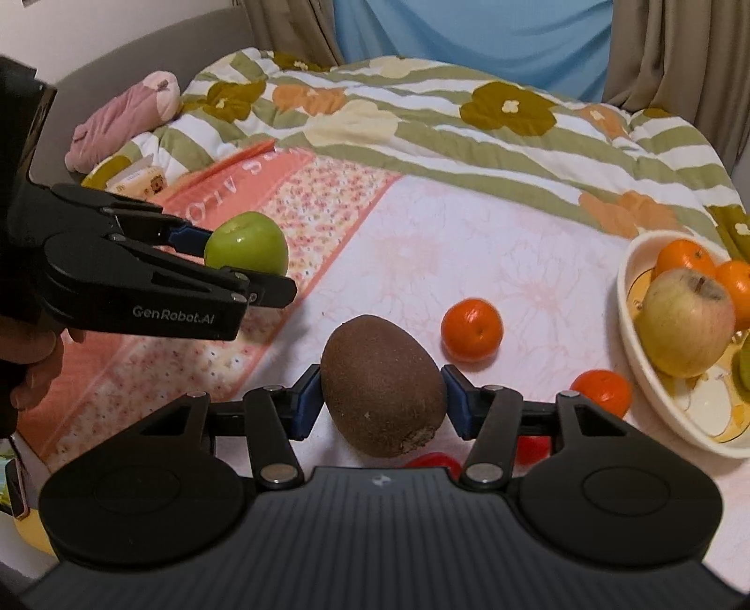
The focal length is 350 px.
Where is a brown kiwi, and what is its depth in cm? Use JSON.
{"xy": [382, 384], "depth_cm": 11.5}
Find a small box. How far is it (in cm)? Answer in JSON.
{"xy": [140, 180], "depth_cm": 63.6}
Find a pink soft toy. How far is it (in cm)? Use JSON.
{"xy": [124, 115], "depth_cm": 69.8}
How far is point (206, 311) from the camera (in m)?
0.119
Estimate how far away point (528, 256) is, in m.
0.259
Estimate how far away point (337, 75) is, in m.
1.100
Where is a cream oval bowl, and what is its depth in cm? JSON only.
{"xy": [630, 338], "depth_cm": 16.8}
